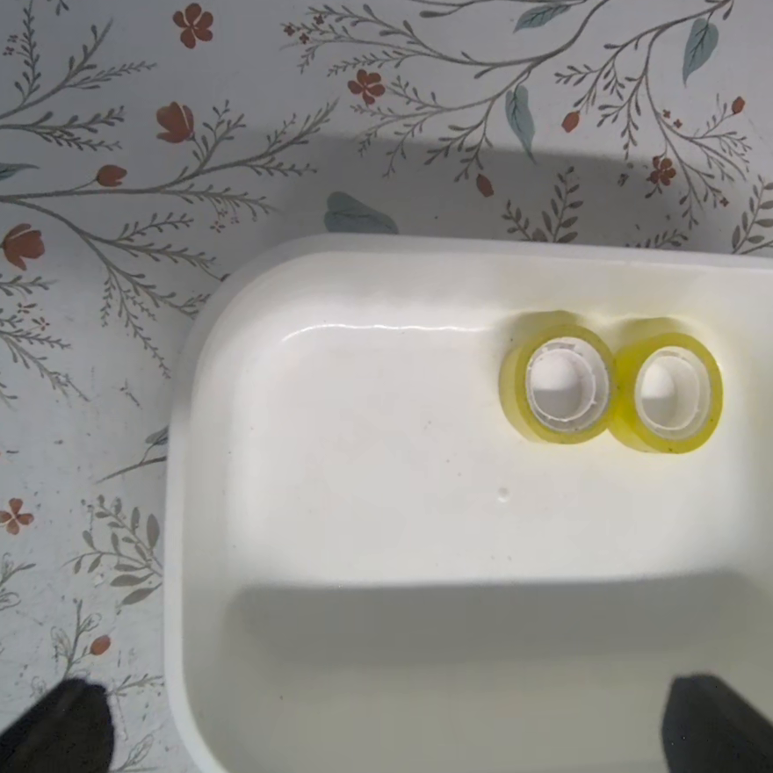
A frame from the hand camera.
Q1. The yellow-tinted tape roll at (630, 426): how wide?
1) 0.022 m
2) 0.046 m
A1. 2

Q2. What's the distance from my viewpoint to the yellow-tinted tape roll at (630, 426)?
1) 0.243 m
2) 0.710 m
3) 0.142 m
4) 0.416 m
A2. 1

